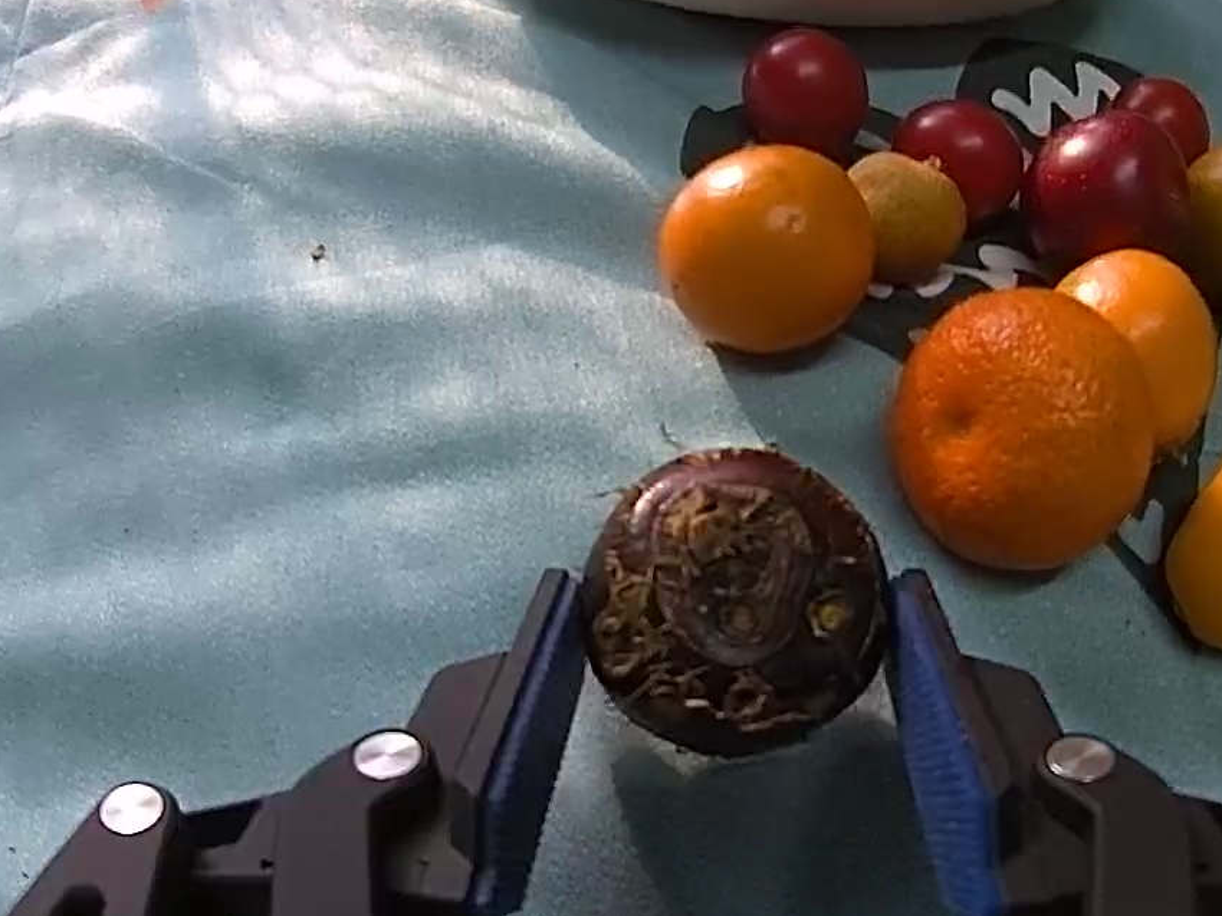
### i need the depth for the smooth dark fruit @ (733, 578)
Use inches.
4.3 inches

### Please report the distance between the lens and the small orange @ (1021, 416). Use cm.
12.5 centimeters

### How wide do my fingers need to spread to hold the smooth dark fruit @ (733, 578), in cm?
3.9 centimeters

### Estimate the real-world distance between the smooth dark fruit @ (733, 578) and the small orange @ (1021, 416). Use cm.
4.9 centimeters

